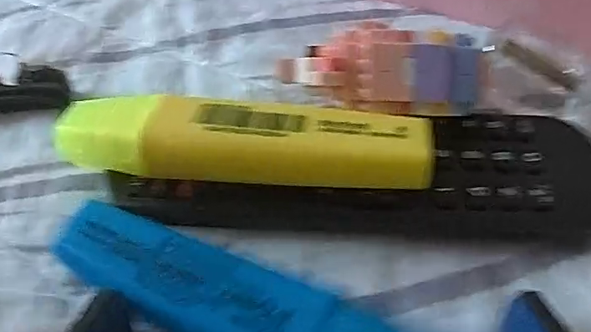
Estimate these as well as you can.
Which side should I shove the black remote from, left or right, so it slides out of the frame across the more distant side edge?
Right

Is it untrue that the yellow highlighter seen at 136,135 is not right of the blue highlighter seen at 284,331?
No

Which side of the black remote, right or left in the camera view, faces away from the yellow highlighter seen at 136,135?
Right

